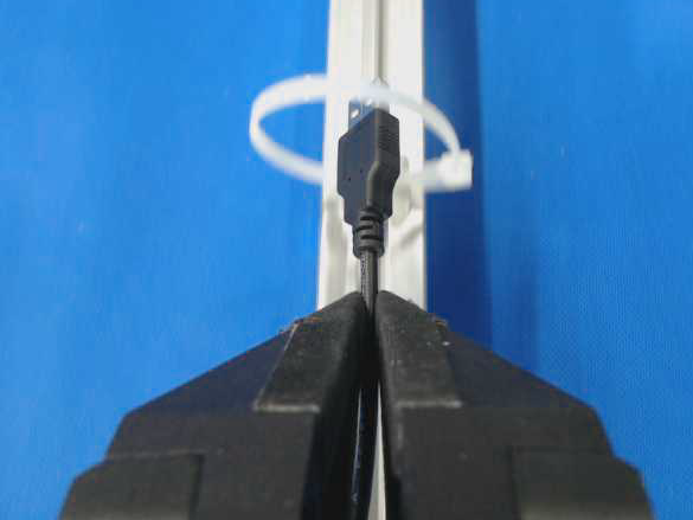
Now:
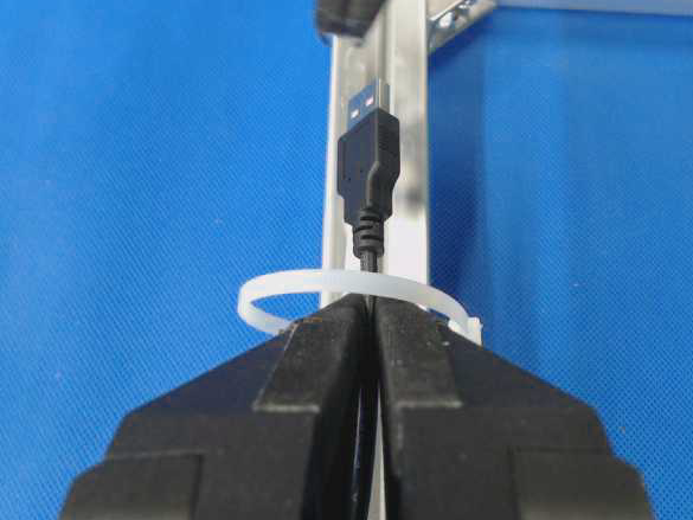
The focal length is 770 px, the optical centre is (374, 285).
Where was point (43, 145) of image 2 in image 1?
[63, 30]
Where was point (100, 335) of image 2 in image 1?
[121, 196]
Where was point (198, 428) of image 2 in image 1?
on the gripper
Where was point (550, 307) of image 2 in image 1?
[536, 170]
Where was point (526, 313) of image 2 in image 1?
[514, 176]
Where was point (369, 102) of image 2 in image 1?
moved
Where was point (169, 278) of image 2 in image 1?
[184, 147]
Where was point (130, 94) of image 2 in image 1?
out of view
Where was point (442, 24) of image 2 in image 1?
out of view
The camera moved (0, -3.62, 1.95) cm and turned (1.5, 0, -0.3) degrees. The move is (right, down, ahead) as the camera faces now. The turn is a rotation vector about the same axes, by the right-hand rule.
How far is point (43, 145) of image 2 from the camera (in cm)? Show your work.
In image 1: (63, 30)
Lens distortion: small
With the camera's turn undone = (63, 30) rotated by (-1.5, 0, 0.3) degrees = (67, 51)
Parallax in y = 51 − 145 = -94 px
Pixels from centre = 51 − 285 = -234 px
Depth = (focal length × move down − pixels from centre × move ahead) / parallax = (770 × (-3.62) − (-234) × 1.95) / (-94) = (-2787.4 − (-456.3)) / (-94) = -2331.1 / (-94) = 24.8 cm
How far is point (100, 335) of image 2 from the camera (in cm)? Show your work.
In image 1: (121, 196)
Lens distortion: small
With the camera's turn undone = (121, 196) rotated by (-1.5, 0, 0.3) degrees = (122, 215)
Parallax in y = 215 − 335 = -120 px
Pixels from centre = 215 − 285 = -70 px
Depth = (focal length × move down − pixels from centre × move ahead) / parallax = (770 × (-3.62) − (-70) × 1.95) / (-120) = (-2787.4 − (-136.5)) / (-120) = -2650.9 / (-120) = 22.1 cm
